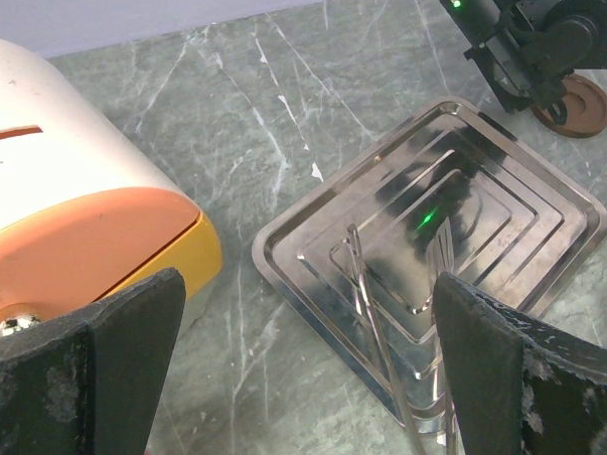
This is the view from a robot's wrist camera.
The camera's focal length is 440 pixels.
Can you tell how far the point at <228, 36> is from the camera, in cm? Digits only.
60.8
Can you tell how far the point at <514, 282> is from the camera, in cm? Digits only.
45.0
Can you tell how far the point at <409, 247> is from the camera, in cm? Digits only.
46.6
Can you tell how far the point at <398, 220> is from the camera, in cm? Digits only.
48.0
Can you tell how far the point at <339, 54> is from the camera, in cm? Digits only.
59.9
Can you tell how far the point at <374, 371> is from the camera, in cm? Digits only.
40.4
